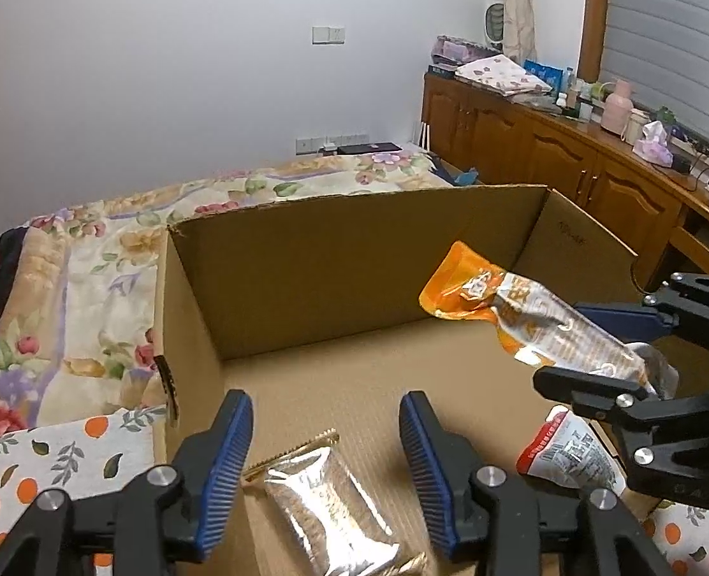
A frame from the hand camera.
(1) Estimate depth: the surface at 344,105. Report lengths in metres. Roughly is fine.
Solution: Its depth is about 1.91 metres.
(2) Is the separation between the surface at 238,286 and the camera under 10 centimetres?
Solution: no
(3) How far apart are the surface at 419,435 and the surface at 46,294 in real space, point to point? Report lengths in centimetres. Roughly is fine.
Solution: approx 81 centimetres
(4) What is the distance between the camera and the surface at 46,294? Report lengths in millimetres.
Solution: Somewhere near 609 millimetres.
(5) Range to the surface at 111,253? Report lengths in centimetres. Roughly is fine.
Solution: It's roughly 84 centimetres from the lens.
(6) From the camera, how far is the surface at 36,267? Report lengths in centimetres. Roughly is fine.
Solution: Its depth is about 63 centimetres.
